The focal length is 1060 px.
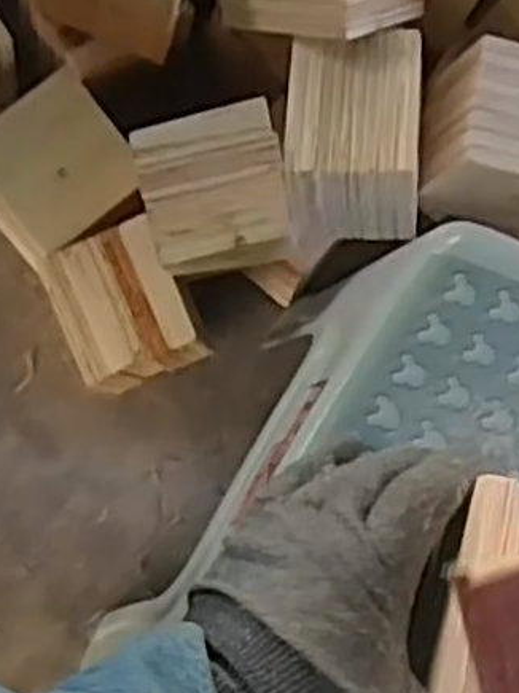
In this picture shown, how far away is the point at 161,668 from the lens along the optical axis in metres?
0.376

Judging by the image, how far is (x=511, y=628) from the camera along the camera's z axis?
36.5cm

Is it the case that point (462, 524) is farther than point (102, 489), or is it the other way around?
point (102, 489)

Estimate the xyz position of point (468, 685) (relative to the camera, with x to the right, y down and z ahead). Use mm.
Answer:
(80, 129, 391)

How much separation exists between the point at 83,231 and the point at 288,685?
1.358 feet

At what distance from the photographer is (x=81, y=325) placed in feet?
2.322

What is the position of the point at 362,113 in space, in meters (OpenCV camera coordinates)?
(0.061, -0.137, 0.666)

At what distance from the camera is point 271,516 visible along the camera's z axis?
0.441 metres

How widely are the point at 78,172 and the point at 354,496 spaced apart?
391 mm

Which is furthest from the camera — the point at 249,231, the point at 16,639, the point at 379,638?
the point at 16,639

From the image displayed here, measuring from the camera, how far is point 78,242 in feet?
2.354

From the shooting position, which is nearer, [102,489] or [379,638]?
[379,638]

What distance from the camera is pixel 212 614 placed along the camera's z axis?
1.391ft

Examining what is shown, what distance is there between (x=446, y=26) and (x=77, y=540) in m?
0.441

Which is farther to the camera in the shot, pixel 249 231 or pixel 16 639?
pixel 16 639

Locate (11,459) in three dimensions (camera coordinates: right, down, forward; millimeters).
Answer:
(-184, 84, 780)

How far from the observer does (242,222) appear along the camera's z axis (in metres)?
0.661

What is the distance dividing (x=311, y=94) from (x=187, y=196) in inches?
3.89

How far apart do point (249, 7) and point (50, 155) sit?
16.7cm

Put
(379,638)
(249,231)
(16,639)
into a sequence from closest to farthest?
1. (379,638)
2. (249,231)
3. (16,639)

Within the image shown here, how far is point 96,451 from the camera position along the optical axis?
784 mm

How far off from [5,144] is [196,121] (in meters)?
0.152

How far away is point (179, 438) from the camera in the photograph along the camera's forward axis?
79.5 centimetres
